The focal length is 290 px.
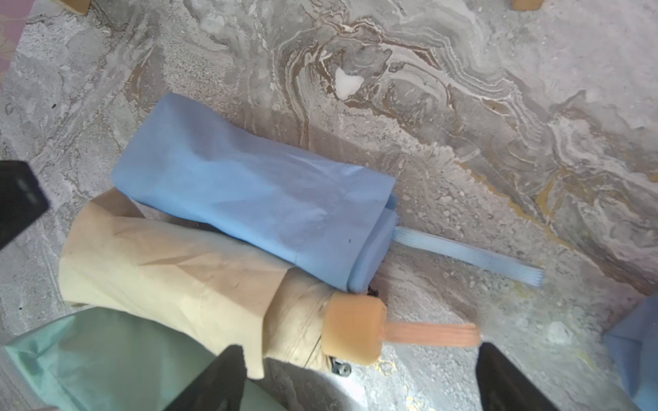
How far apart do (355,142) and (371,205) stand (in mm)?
59

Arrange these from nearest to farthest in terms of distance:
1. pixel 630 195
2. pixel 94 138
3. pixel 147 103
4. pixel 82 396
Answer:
pixel 630 195 < pixel 82 396 < pixel 147 103 < pixel 94 138

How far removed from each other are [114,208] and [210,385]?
6.08 inches

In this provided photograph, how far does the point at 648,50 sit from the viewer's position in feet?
0.421

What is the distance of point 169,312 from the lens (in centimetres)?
14.9

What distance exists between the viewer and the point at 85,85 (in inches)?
11.34

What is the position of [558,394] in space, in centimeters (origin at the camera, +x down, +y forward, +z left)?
(8.6, 13.3, -11.3)

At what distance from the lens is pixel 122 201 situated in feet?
0.642

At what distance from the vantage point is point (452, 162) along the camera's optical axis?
160mm

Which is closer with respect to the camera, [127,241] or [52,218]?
[127,241]

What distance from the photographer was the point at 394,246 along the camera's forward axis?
16.9cm

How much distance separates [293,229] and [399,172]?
0.075 metres

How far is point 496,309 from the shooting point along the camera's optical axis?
146 millimetres

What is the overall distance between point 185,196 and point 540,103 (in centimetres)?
19.5

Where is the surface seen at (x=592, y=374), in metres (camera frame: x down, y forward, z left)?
(0.076, 0.129, -0.126)

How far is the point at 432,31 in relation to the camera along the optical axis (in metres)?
0.170

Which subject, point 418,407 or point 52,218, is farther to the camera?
point 52,218

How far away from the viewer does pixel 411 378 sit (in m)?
0.160

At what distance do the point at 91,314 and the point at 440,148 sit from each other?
240 millimetres

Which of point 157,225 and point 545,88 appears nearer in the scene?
point 545,88

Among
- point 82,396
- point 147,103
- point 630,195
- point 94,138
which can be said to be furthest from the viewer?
point 94,138

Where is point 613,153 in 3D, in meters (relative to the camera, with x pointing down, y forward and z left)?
(-0.024, 0.131, -0.143)

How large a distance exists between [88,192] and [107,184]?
24 millimetres
